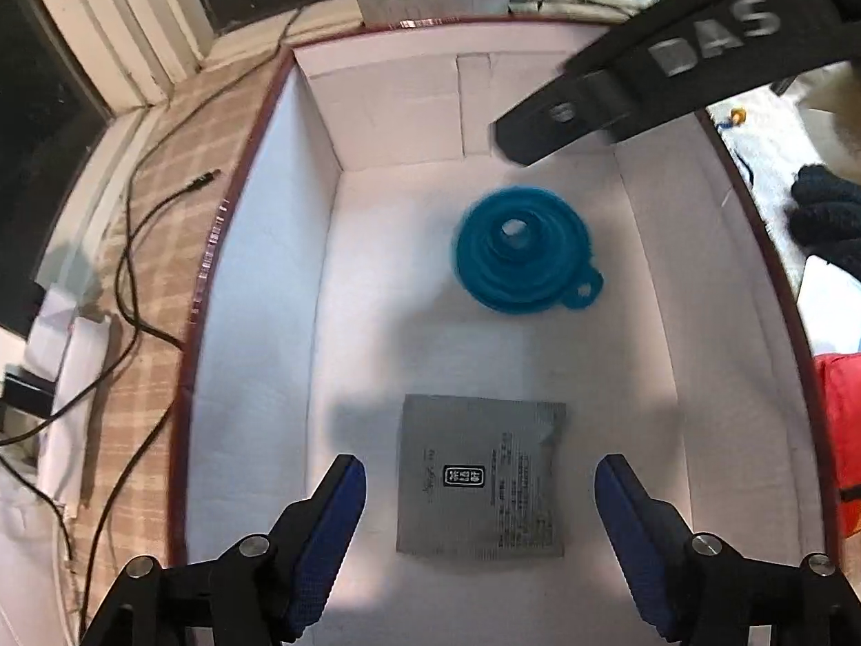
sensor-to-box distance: 6.0 in.
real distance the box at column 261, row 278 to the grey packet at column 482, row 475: 5.0 in.
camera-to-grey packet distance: 7.2 in.
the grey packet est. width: 2.7 in.
